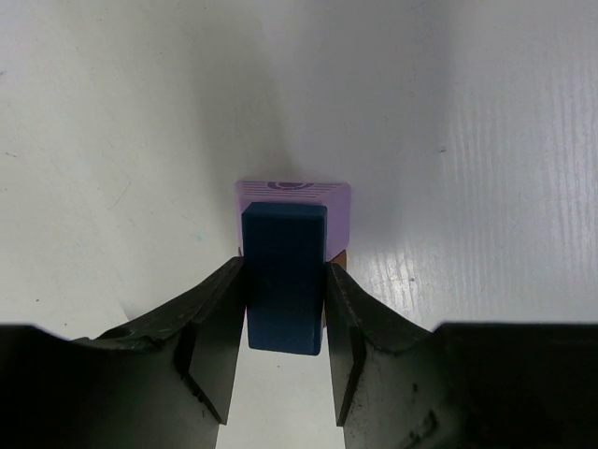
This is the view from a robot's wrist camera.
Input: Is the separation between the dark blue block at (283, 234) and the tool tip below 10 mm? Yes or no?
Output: no
